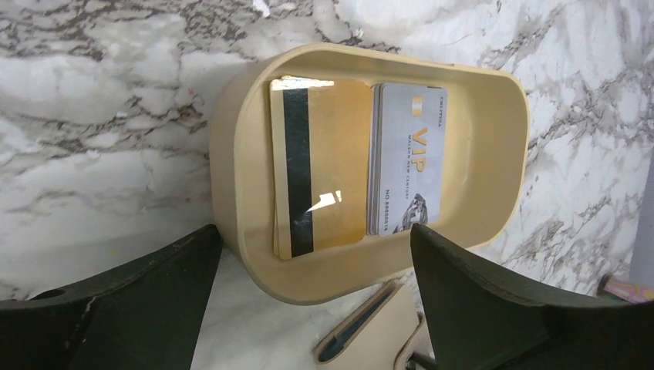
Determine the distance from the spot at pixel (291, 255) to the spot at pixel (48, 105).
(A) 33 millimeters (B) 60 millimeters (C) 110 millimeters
(C)
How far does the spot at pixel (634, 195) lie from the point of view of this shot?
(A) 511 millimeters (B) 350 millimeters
(A)
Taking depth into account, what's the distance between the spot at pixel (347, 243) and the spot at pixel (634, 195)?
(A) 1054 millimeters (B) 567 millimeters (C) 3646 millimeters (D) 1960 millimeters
(B)
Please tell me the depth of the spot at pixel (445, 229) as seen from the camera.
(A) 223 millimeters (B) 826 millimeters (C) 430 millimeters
(A)
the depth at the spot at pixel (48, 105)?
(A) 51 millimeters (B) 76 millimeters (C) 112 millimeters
(C)
